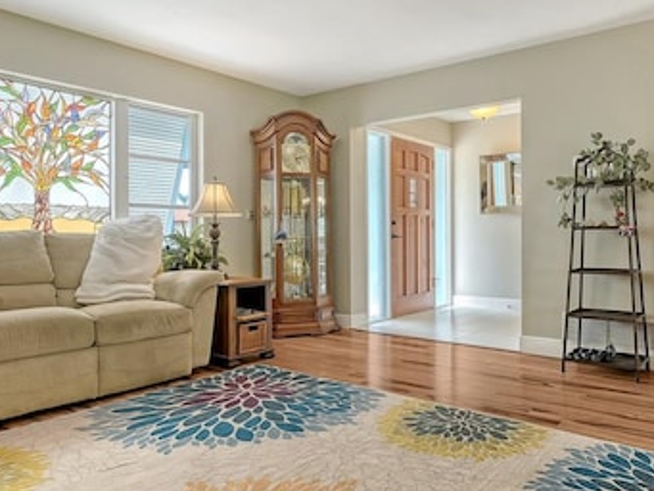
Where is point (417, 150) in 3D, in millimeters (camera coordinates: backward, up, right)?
(-5930, 1146, 1114)

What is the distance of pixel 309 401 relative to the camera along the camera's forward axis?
293 cm

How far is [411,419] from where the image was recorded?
256cm

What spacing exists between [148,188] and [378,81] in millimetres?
2254

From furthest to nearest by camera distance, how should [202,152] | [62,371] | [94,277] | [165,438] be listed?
1. [202,152]
2. [94,277]
3. [62,371]
4. [165,438]

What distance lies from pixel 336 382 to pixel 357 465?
3.84 ft

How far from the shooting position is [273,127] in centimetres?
490

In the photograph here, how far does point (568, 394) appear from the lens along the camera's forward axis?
2.77m

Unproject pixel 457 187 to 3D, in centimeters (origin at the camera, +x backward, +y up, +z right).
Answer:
(-630, 76, 172)

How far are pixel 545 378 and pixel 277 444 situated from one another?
1.78m

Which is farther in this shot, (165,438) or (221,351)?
(221,351)

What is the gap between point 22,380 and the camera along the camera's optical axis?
9.88ft

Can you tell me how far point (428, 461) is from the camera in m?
2.08

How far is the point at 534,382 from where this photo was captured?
9.95 ft

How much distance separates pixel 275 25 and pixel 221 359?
95.3 inches

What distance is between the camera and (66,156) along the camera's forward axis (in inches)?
164

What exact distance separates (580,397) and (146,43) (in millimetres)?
4023

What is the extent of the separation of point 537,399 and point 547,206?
1578 mm

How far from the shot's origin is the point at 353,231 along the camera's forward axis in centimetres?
512

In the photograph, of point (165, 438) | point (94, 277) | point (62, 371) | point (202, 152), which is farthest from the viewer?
point (202, 152)

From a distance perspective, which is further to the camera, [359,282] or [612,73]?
[359,282]

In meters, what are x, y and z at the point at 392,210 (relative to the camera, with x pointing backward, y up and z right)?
(-5.61, 0.40, 0.77)

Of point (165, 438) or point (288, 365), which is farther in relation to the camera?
point (288, 365)
